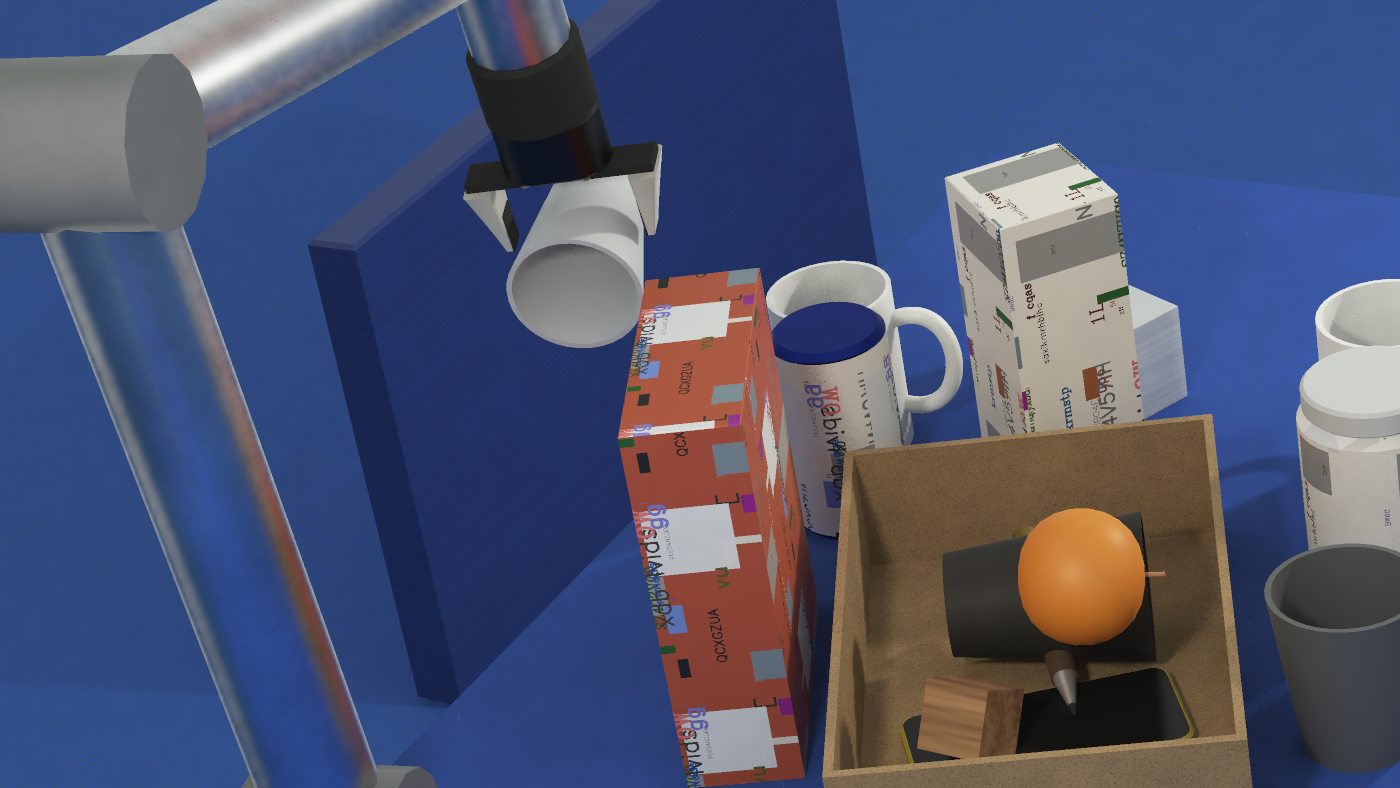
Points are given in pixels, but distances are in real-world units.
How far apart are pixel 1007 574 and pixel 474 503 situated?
1.554 metres

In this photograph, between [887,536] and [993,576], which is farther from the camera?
[887,536]

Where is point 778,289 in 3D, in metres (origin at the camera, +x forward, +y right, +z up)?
(2.055, 0.046, 0.061)

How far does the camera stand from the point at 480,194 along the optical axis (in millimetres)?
1923

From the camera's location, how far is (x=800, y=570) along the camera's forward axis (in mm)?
1872

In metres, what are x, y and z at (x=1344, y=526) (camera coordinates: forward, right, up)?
(1.835, 0.335, -0.069)

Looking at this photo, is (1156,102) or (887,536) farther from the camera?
(1156,102)

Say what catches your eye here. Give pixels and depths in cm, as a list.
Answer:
- box (721, 527): 172.6 cm

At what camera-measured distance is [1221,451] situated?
2008mm

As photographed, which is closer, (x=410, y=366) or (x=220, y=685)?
(x=220, y=685)

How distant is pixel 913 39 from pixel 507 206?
2620 mm

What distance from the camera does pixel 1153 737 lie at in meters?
1.762

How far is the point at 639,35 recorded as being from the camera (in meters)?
3.459

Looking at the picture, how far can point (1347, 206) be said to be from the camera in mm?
2239

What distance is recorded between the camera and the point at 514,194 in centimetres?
330.8

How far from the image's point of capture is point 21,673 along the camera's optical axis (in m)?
3.531

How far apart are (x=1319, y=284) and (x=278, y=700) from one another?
85.0 centimetres

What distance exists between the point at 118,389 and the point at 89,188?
0.112 metres
